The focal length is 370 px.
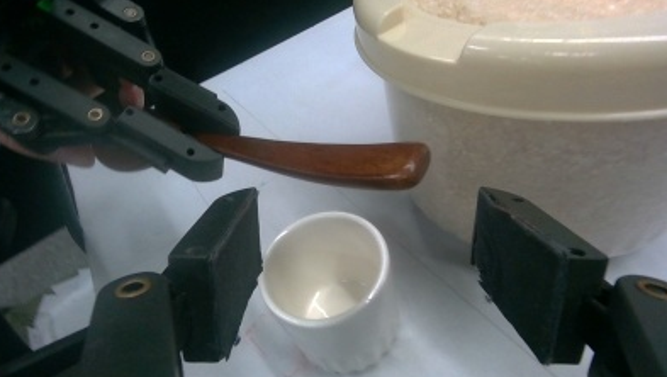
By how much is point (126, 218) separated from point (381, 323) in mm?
268

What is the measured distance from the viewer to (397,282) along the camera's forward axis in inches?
9.27

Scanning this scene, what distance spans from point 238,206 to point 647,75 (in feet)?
0.402

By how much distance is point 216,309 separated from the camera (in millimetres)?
70

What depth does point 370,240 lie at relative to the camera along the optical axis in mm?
185

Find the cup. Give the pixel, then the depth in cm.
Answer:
(331, 287), 23.1 cm

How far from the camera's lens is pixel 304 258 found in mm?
206

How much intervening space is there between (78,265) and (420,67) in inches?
52.53

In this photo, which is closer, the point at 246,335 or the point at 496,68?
the point at 496,68

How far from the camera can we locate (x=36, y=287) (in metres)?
1.110

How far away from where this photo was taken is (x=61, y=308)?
3.427 ft

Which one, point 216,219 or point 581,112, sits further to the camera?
point 581,112

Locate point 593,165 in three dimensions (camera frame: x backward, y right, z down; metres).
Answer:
(-0.142, 0.101, -0.009)

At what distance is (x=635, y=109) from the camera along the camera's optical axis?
0.375ft

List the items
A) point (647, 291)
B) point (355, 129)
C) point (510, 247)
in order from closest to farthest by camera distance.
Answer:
1. point (647, 291)
2. point (510, 247)
3. point (355, 129)

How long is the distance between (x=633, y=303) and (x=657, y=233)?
170mm

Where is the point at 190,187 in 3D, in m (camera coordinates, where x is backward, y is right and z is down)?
(-0.349, -0.135, -0.001)

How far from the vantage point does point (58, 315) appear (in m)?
1.031
